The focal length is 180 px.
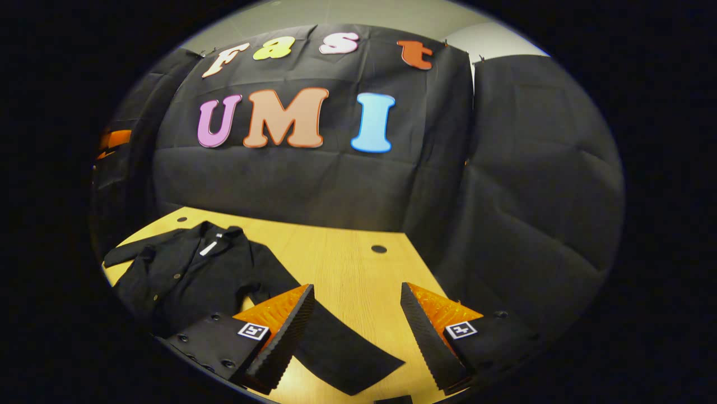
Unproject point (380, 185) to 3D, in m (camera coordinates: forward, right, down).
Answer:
(0.809, 0.118, -0.172)

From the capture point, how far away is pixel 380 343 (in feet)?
0.82

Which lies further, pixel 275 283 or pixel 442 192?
pixel 442 192

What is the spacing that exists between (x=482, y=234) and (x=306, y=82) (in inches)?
45.70

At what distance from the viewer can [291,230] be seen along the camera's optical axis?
658 millimetres

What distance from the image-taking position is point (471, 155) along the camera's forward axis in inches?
31.69

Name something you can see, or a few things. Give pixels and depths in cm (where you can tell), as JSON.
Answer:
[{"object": "wooden table", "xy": [341, 263], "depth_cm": 49.1}, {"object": "black buttoned garment", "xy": [190, 278]}, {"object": "black cloth wall", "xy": [313, 174], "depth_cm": 78.4}]

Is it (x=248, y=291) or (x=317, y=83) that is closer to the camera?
(x=248, y=291)

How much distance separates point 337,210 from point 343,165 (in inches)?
9.09

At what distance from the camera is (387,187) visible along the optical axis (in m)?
0.81

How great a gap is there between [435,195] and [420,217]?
0.492 feet

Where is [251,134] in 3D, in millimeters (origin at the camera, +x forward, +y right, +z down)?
(681, -478, -449)

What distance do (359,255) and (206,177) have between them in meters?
0.86

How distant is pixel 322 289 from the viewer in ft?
1.23

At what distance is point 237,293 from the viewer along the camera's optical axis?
29.9 cm

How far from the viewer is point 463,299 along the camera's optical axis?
2.518 ft

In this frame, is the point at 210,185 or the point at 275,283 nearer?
the point at 275,283

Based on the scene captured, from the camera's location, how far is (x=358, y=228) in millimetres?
876
